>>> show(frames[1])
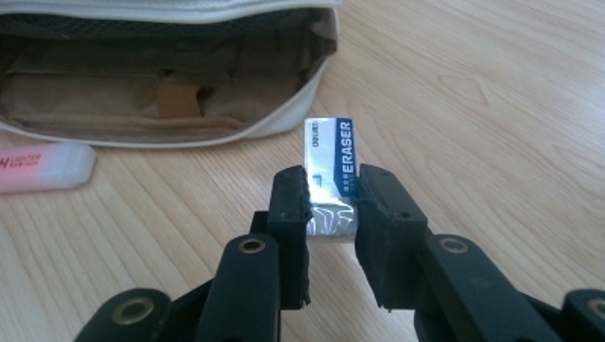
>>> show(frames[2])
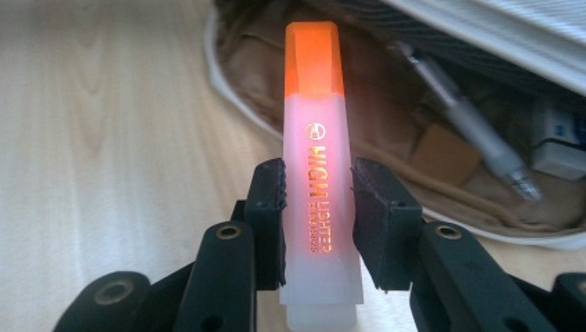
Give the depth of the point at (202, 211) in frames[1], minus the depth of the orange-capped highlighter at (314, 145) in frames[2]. 6.8 cm
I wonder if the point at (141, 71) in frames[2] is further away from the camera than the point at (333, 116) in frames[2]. yes
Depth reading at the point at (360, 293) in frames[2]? 7.7 cm
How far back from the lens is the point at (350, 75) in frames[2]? 16.2 cm
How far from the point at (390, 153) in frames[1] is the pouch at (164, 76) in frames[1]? 13.9 cm
